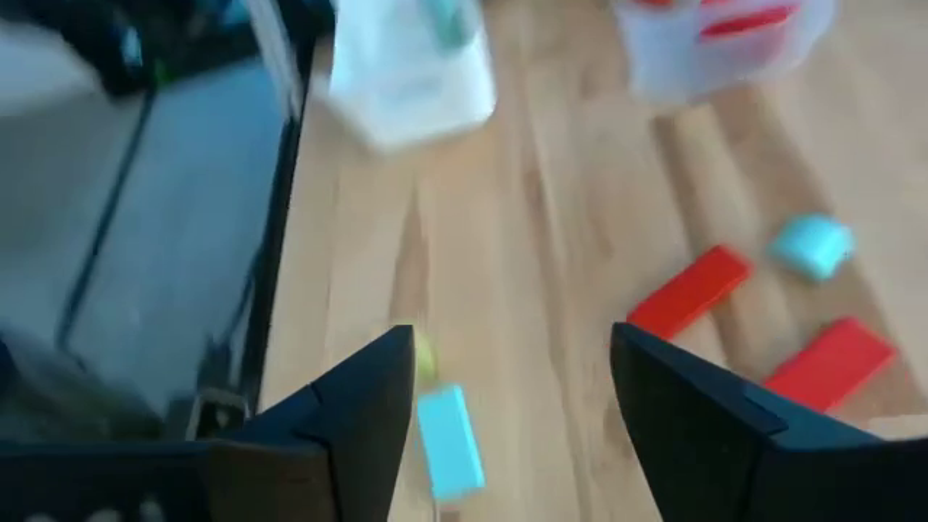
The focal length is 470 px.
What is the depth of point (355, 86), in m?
0.352
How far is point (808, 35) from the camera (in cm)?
31.7
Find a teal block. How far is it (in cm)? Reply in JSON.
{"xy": [451, 444], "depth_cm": 27.3}
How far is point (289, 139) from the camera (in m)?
0.465
